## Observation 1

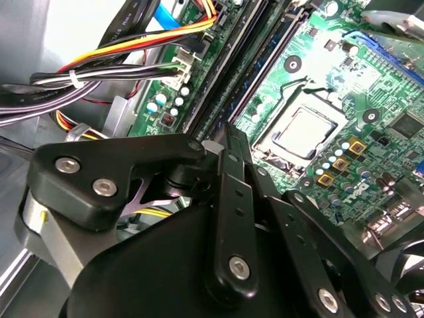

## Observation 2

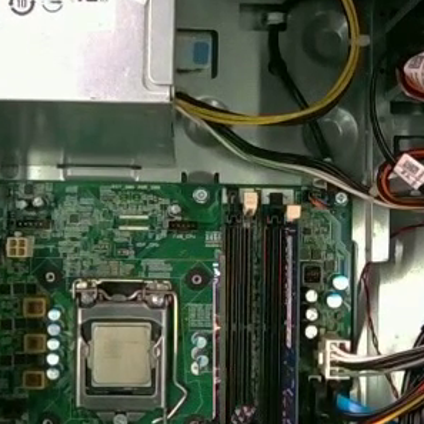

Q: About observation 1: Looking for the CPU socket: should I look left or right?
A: right
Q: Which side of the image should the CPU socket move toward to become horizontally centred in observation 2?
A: right
